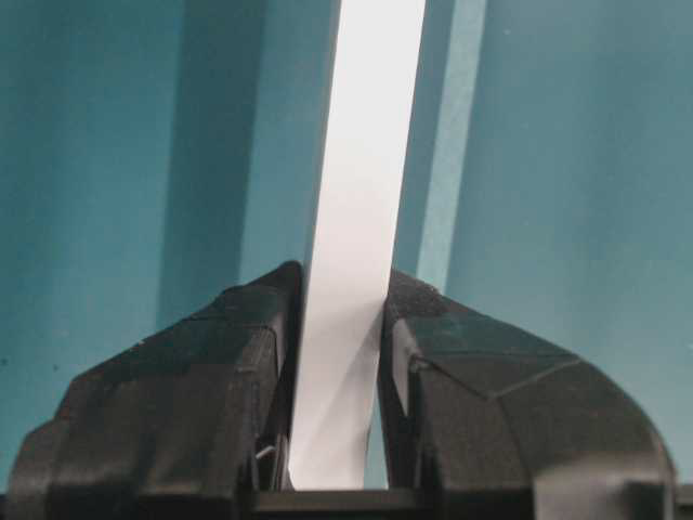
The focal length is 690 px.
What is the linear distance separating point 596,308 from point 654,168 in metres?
0.057

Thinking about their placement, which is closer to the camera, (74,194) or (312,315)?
(312,315)

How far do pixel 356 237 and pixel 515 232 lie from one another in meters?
0.159

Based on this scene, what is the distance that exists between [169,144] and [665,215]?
0.189m

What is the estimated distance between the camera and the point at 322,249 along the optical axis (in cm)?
11.8

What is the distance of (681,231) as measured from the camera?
264mm

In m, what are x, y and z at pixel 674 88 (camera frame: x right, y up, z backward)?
(0.126, 0.062, -0.254)

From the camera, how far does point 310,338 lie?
12.1 centimetres

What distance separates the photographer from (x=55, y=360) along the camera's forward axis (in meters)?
0.266

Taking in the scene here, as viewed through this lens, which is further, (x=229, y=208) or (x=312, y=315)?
(x=229, y=208)

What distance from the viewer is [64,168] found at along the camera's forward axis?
0.832 feet

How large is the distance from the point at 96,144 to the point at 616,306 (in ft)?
0.679

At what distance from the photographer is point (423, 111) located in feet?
0.837

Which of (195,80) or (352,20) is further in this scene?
(195,80)

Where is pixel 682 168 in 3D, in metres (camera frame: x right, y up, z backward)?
(0.132, 0.033, -0.259)

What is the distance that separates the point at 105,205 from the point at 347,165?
166mm

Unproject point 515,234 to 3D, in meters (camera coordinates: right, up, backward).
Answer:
(0.069, 0.008, -0.263)

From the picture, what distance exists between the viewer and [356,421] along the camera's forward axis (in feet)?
0.411

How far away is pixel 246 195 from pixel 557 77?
0.403 feet

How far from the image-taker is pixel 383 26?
4.42 inches

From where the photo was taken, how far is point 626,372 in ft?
0.897
